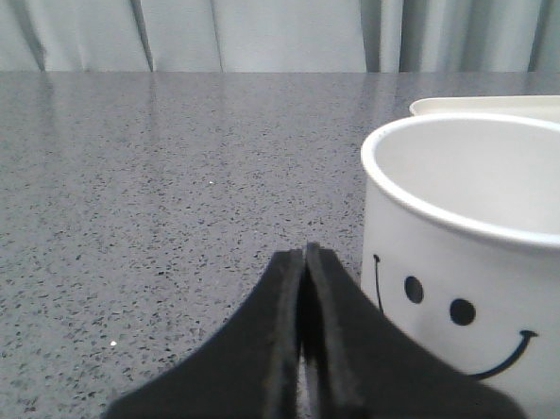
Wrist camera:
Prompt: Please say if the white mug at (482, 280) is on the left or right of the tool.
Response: From the hand's current position, the white mug at (482, 280) is to the right.

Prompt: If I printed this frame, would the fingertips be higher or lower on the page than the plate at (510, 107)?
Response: In the frame, the fingertips appear lower than the plate at (510, 107).

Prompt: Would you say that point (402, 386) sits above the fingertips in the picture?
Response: No.

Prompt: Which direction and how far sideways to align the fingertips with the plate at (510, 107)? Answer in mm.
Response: The lateral move that lines the hand up with the plate at (510, 107) is 205mm right.

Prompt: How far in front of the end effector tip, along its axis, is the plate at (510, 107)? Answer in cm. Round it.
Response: For the fingertips to be even with the plate at (510, 107), the arm must advance 35cm.

